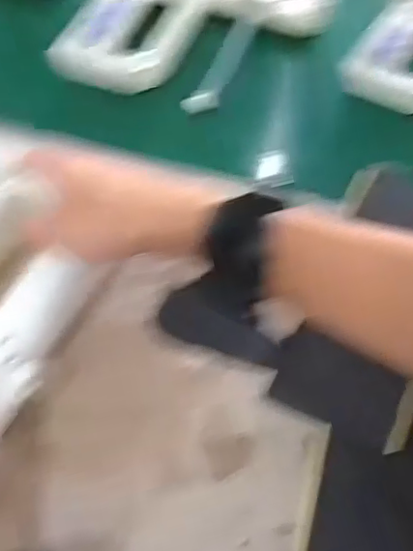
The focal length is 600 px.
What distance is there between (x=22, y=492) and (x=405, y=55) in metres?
0.48

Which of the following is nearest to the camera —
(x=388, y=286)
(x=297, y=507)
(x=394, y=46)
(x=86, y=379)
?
(x=388, y=286)

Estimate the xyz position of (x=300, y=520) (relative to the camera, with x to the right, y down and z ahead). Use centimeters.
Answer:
(5.9, 15.5, 37.0)

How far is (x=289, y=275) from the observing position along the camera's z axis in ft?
1.07

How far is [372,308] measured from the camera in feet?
1.03

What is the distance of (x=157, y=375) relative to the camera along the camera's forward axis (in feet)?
1.36

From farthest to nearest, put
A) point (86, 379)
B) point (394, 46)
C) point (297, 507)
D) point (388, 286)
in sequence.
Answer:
1. point (394, 46)
2. point (86, 379)
3. point (297, 507)
4. point (388, 286)

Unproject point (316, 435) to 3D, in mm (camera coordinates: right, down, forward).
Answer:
(72, 105, 386)

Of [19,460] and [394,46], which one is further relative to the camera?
[394,46]

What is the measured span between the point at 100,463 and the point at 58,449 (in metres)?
0.03

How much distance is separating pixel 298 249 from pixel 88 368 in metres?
0.18

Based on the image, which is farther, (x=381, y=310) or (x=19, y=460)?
(x=19, y=460)

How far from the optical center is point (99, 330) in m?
0.42

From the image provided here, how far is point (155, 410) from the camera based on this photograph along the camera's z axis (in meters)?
0.41

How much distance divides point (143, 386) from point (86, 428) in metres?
0.04

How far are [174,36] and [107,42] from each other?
2.39 inches

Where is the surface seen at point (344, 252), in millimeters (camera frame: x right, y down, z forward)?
(72, -12, 309)

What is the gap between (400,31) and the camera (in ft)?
1.87

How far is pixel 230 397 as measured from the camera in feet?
1.33

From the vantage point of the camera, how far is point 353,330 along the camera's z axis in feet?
1.06

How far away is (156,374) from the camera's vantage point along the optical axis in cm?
41.3

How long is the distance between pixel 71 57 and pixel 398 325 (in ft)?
1.30

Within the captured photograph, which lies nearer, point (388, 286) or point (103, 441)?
point (388, 286)
